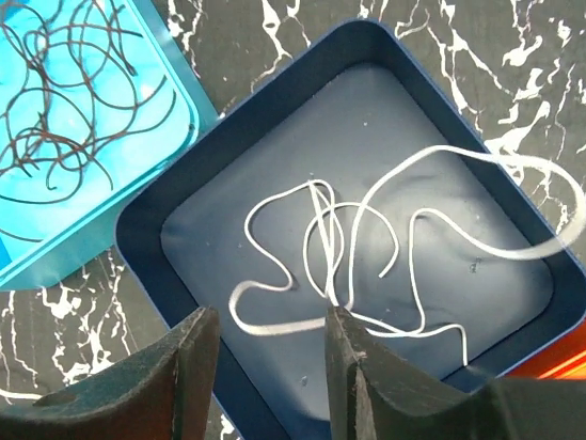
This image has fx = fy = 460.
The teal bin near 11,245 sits 265 mm from the gripper's fingertips.
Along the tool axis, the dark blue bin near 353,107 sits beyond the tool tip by 169 mm.
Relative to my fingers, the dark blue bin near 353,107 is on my right.
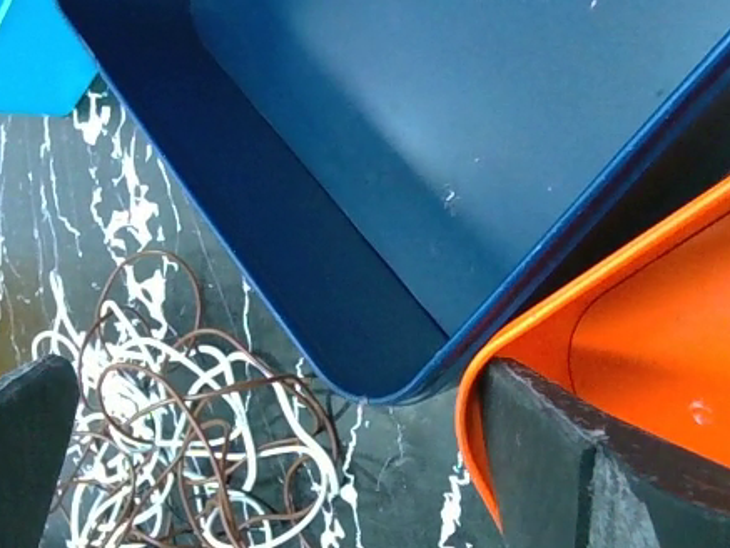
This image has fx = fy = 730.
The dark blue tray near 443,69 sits 102 mm from the gripper's fingertips.
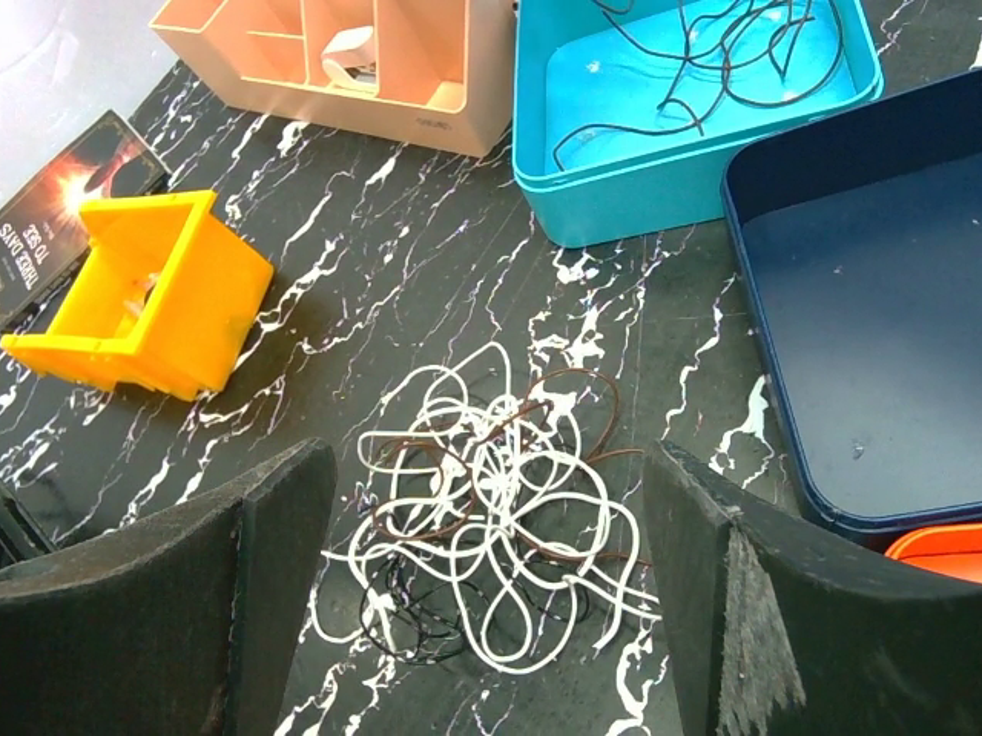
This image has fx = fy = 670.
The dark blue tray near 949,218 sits 286 mm from the gripper's fingertips.
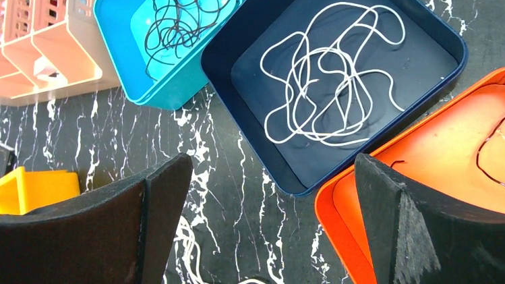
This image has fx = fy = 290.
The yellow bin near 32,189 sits 435 mm from the gripper's fingertips.
